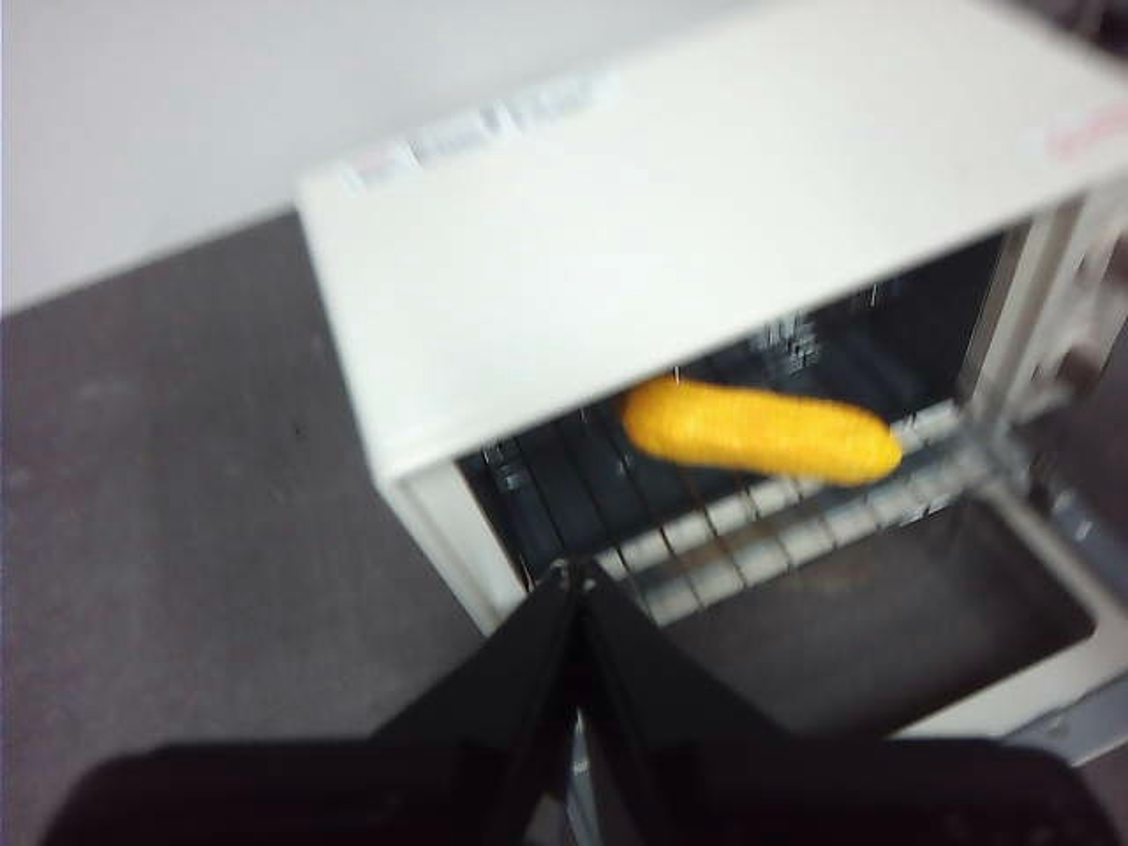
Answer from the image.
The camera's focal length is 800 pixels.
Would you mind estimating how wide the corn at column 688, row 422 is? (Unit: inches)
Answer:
Approx. 1.5 inches
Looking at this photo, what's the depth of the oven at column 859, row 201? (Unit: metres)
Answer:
Approx. 0.322 metres
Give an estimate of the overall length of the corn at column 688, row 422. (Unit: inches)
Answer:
Approx. 5.2 inches
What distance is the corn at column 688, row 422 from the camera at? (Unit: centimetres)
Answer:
Approx. 36.0 centimetres
